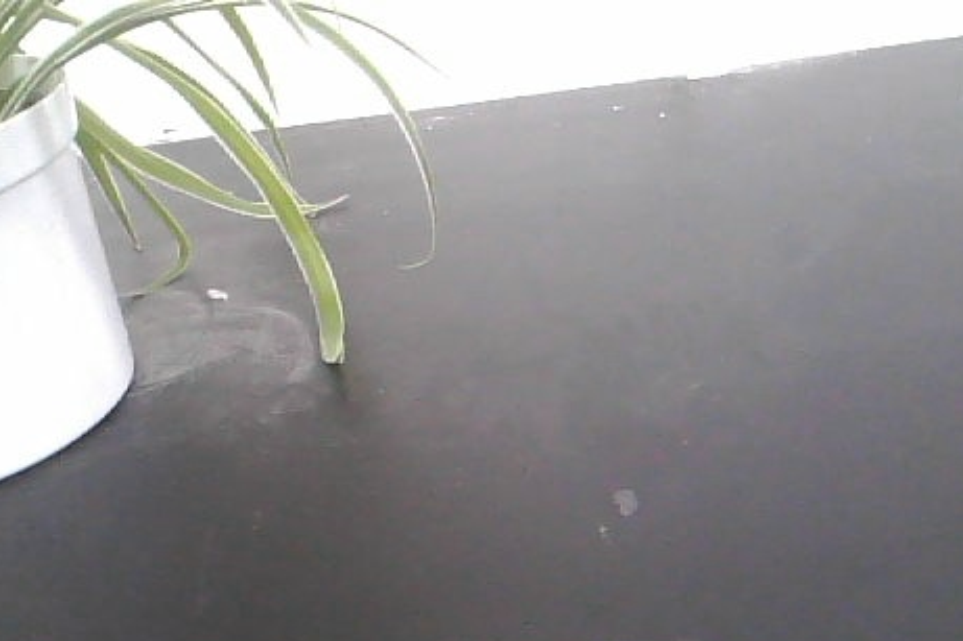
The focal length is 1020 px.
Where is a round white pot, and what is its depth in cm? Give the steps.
Position in the image: (24, 335)
Edges: (26, 109), (26, 466)
Size in the image = 466 - 109 = 357 px
Actual size ~ 14.0 cm
Distance = focal length * actual size / size in the image = 1020 * 14.0 / 357 = 40.0 cm
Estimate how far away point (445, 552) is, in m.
0.34
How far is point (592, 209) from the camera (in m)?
0.56
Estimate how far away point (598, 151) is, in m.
0.64
